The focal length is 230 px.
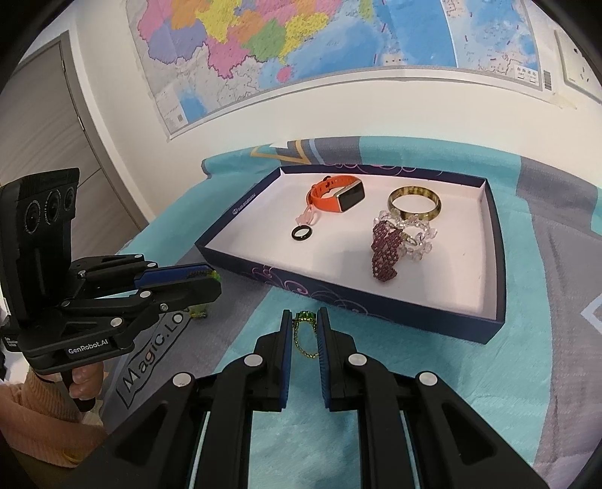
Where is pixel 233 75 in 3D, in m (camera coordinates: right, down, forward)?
(-0.139, -0.369, 0.339)

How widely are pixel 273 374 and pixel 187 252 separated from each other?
27.7cm

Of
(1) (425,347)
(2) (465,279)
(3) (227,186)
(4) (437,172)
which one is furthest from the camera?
(3) (227,186)

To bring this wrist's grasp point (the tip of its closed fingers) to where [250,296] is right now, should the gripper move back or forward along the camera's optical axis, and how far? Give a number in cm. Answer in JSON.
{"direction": "forward", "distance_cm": 8.1}

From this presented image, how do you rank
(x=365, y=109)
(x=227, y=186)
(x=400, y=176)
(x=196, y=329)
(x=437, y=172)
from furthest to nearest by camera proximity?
(x=227, y=186), (x=365, y=109), (x=400, y=176), (x=437, y=172), (x=196, y=329)

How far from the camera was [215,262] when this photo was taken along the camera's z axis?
0.816 ft

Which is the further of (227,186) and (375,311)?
(227,186)

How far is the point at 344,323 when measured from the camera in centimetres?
16.5

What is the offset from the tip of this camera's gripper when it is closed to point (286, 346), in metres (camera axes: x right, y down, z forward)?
(-0.008, -0.001, -0.039)

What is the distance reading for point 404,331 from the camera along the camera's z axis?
0.145 meters

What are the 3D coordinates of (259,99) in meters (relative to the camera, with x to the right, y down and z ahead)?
(-0.084, -0.309, 0.362)

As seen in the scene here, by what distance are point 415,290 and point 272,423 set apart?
0.467 feet

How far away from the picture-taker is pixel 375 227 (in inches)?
8.16

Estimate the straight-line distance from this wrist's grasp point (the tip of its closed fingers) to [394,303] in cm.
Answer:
5.7

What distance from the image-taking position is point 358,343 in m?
0.150

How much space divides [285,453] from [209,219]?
1.127 feet

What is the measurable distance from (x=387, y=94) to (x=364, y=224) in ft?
0.691

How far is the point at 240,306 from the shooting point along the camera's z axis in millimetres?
205

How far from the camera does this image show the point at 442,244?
0.607ft

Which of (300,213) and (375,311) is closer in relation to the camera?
(375,311)

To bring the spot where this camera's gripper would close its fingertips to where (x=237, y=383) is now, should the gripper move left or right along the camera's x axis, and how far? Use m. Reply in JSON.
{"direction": "left", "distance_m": 0.023}

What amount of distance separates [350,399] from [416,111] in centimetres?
34.8

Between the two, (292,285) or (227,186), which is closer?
(292,285)

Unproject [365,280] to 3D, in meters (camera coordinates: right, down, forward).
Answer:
(0.051, 0.017, 0.184)

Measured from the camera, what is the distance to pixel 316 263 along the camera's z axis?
214 millimetres

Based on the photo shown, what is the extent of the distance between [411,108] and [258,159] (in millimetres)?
315

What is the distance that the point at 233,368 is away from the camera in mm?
73
